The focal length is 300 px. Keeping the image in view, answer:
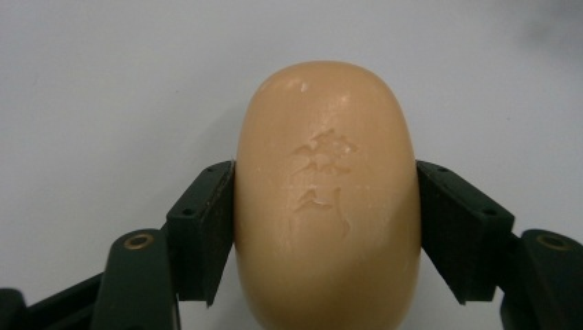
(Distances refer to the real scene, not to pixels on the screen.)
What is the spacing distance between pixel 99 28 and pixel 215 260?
0.178 meters

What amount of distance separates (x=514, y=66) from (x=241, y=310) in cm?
18.8

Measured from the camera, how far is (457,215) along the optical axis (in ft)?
0.239

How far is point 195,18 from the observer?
0.594 feet

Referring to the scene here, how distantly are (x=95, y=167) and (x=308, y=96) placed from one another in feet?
0.384

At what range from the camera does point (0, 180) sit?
0.141 metres

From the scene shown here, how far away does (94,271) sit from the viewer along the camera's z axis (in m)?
0.124

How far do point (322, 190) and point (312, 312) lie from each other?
0.030 meters

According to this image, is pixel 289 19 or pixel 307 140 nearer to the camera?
pixel 307 140

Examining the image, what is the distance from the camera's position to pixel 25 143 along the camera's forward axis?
0.148 meters

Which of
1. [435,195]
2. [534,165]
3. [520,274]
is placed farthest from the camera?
[534,165]

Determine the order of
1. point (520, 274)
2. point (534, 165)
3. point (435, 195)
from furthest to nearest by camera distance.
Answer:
point (534, 165) → point (435, 195) → point (520, 274)

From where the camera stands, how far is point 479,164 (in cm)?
14.1

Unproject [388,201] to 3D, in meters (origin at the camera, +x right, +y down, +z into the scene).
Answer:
(0.025, 0.009, 0.078)

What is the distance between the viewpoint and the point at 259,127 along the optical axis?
8.5 centimetres

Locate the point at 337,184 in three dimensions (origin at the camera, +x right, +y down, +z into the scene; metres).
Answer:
(0.012, 0.005, 0.077)

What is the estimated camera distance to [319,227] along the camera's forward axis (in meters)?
0.075

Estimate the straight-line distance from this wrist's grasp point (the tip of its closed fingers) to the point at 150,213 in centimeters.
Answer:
7.7

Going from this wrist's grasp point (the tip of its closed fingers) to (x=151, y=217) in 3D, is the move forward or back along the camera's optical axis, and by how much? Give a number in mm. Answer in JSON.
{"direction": "forward", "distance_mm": 19}

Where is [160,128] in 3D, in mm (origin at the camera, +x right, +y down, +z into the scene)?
(-67, -19, 151)

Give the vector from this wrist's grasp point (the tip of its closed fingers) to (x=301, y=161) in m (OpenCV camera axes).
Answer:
(-0.007, -0.008, -0.035)

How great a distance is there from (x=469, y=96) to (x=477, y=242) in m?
0.116

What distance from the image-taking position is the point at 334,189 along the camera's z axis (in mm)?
77

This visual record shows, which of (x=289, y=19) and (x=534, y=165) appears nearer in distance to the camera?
(x=534, y=165)

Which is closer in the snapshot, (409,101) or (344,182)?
(344,182)

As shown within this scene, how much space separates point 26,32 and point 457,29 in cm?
25.7

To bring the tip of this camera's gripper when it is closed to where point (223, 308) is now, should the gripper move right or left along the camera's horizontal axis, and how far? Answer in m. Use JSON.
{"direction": "left", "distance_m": 0.037}
